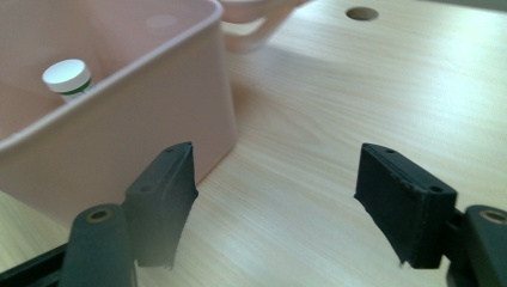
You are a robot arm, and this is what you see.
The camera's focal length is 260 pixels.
Not the length, the width: how wide is the bottle cap located at (65, 74)?

1.5 in.

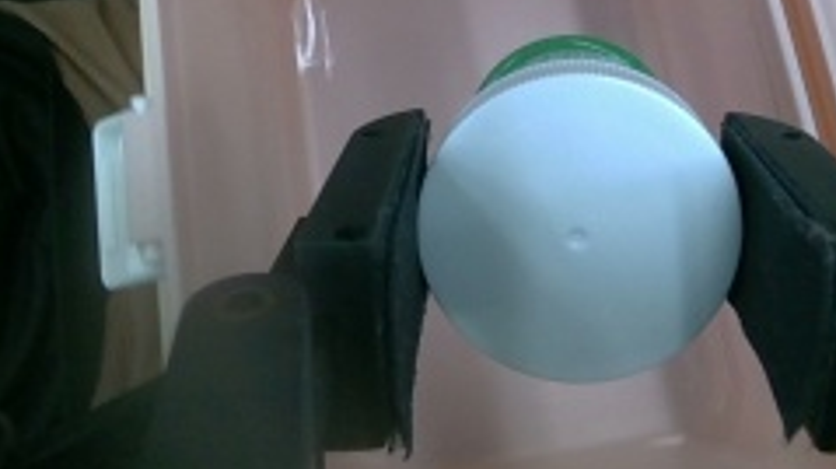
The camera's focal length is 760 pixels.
Not the length, the width: how wide is the small bottle located at (575, 225)?

1.5 in.

